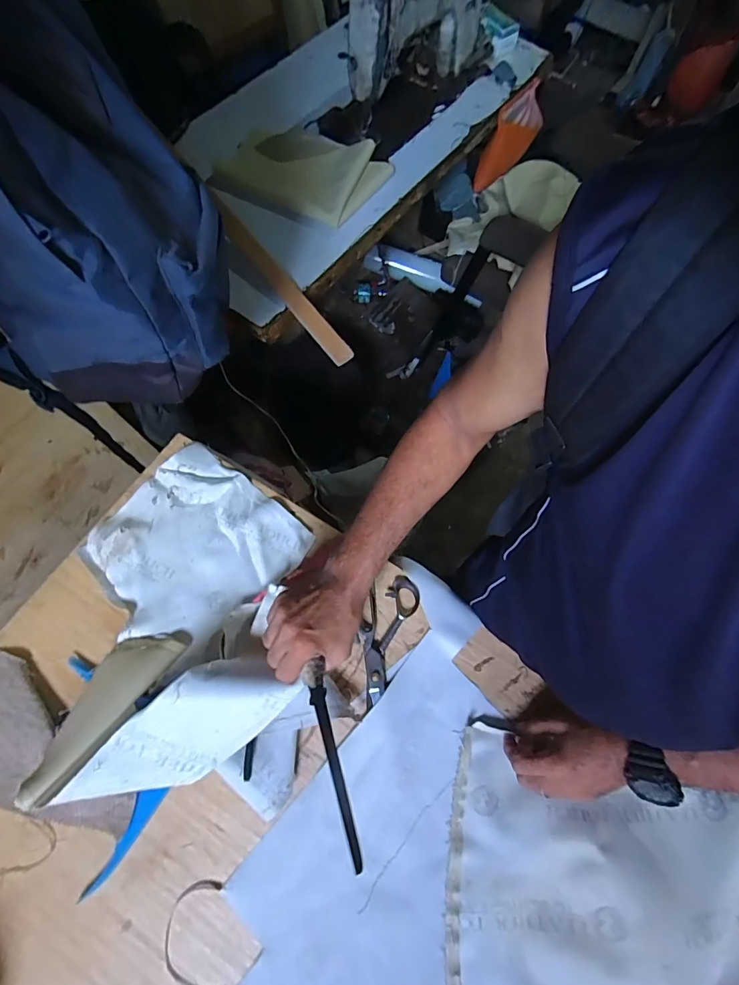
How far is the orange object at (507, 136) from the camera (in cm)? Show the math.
Opposite edges: (539, 80), (473, 190)
Physical size ≈ 35.6 cm
Size in the image = √((539 − 473)² + (190 − 80)²) = 128 px
Focal length ≈ 430 px
Depth = focal length × physical size / size in the image = 430 × 35.6 / 128 = 119.6 cm
